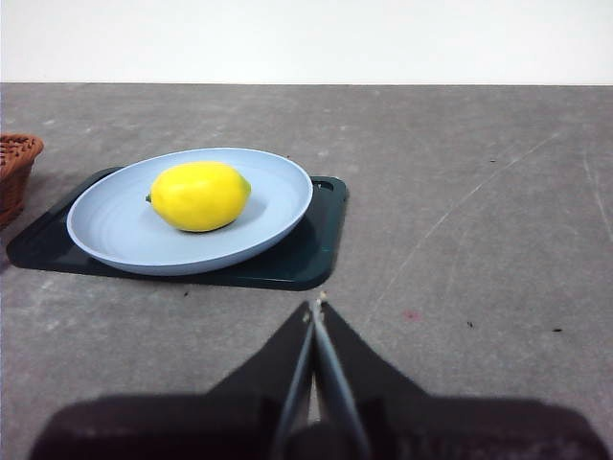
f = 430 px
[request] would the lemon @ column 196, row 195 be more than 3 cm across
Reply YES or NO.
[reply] YES.
